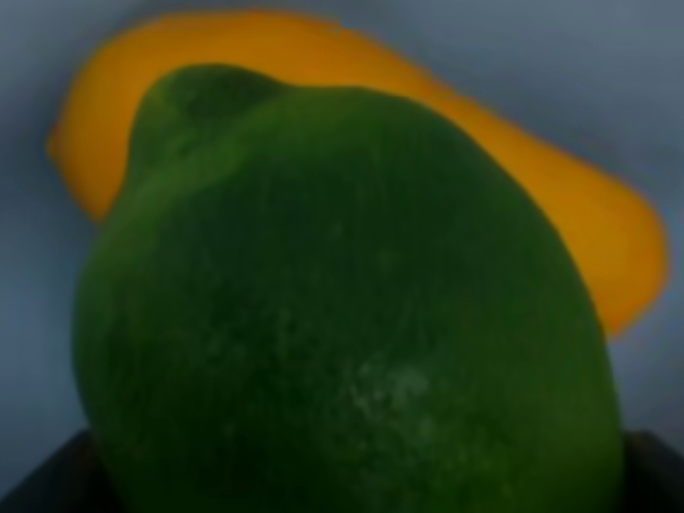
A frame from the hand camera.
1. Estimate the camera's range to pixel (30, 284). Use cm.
19.6
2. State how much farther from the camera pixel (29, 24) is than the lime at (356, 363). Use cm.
11.5
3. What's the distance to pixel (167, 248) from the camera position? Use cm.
9.3
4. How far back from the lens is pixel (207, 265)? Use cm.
9.1
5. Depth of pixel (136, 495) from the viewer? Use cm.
9.6
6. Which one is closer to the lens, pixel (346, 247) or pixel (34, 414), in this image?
pixel (346, 247)
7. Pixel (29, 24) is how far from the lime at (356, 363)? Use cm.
15.0
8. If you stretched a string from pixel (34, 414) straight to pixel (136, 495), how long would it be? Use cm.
10.8
